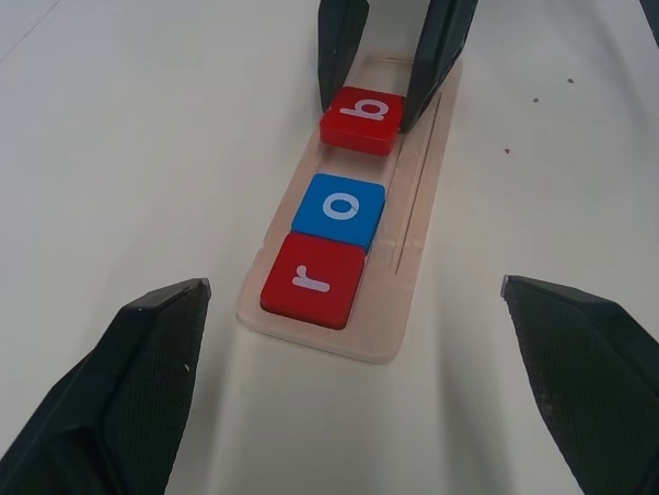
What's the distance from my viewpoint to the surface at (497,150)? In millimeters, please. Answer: Roughly 193 millimeters from the viewpoint.
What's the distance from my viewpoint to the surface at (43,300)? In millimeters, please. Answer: Roughly 164 millimeters from the viewpoint.
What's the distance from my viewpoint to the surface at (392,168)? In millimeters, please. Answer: Roughly 190 millimeters from the viewpoint.
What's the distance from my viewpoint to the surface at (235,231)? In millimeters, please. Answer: Roughly 175 millimeters from the viewpoint.
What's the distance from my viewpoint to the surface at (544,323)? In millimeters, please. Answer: Roughly 87 millimeters from the viewpoint.
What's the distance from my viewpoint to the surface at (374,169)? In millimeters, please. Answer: Roughly 190 millimeters from the viewpoint.
